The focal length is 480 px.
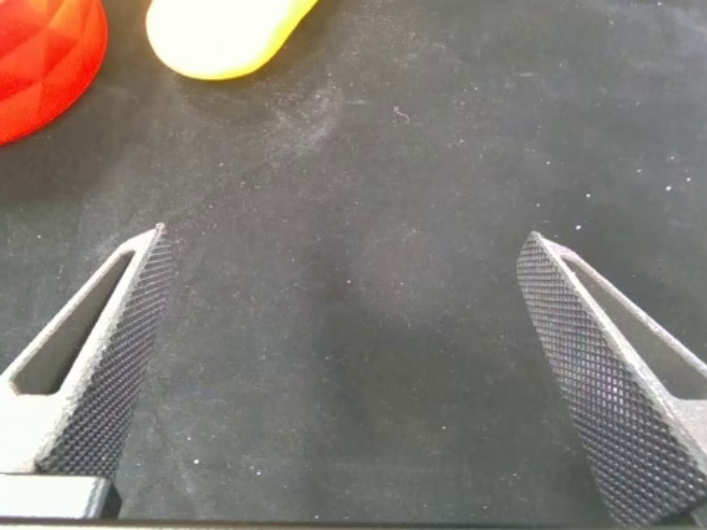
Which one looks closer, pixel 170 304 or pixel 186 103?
pixel 170 304

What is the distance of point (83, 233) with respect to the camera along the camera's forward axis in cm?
20.2

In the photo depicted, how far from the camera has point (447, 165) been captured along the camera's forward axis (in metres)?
0.237

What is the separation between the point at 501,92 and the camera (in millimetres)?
260

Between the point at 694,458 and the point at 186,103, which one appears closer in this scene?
the point at 694,458

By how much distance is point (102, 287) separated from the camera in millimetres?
98

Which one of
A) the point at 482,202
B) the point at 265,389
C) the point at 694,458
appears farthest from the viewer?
the point at 482,202

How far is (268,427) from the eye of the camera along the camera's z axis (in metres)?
0.180

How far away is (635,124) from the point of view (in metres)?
0.258

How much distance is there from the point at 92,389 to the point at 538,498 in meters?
0.163

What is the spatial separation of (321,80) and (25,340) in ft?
0.611

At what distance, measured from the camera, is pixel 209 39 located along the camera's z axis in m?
0.217

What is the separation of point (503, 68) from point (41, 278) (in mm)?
252

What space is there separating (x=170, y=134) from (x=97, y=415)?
0.177 metres

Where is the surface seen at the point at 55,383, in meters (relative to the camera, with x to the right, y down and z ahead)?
(-0.053, 0.021, 0.080)

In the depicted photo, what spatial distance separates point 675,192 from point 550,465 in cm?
14.7

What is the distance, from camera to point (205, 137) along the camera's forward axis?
9.00 inches

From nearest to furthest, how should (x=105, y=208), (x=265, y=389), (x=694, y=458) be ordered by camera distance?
(x=694, y=458) < (x=265, y=389) < (x=105, y=208)

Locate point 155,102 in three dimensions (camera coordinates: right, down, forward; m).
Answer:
(-0.101, -0.083, 0.235)

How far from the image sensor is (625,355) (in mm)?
91

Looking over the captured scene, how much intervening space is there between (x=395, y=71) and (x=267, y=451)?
200mm

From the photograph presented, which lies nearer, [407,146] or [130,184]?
[130,184]

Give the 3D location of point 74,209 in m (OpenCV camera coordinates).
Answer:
(-0.127, -0.025, 0.206)
